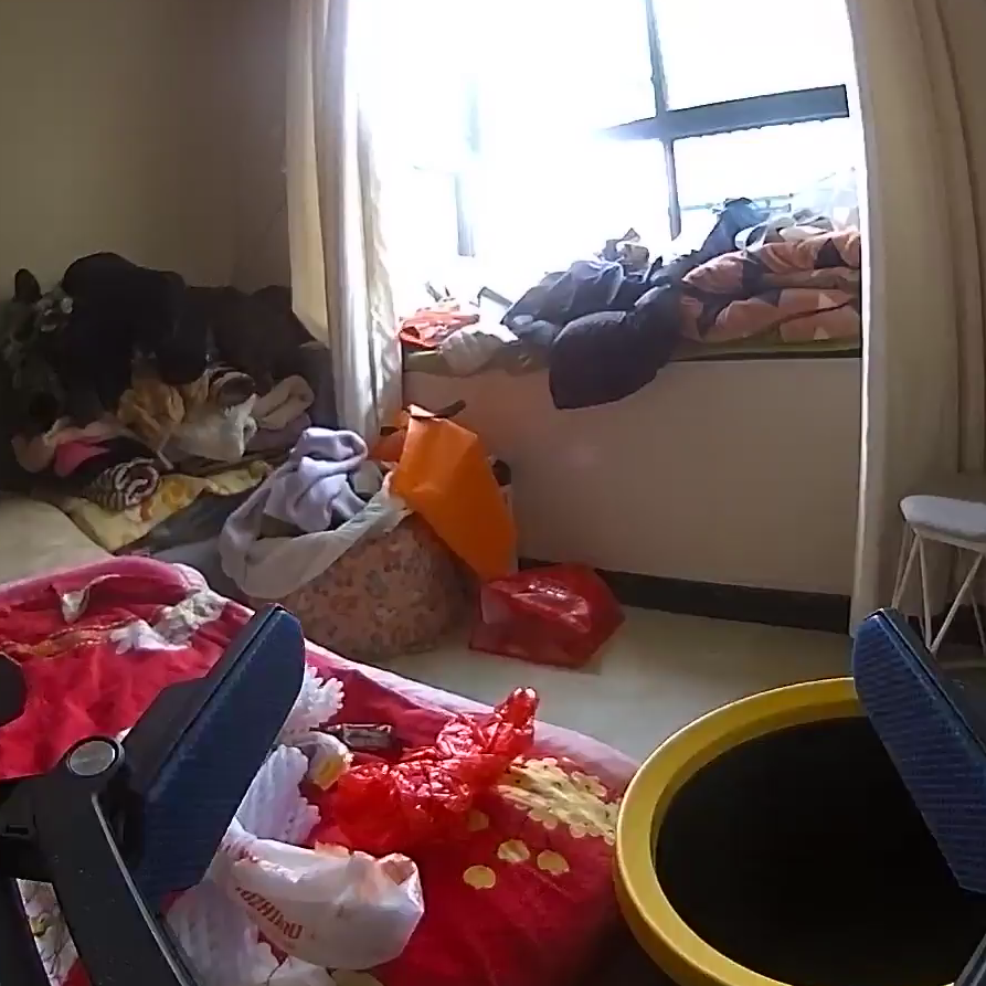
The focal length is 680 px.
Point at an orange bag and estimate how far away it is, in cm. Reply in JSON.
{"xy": [446, 481], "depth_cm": 160.2}
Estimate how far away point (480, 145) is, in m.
2.569
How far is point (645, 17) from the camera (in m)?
2.136
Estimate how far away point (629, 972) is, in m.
0.267
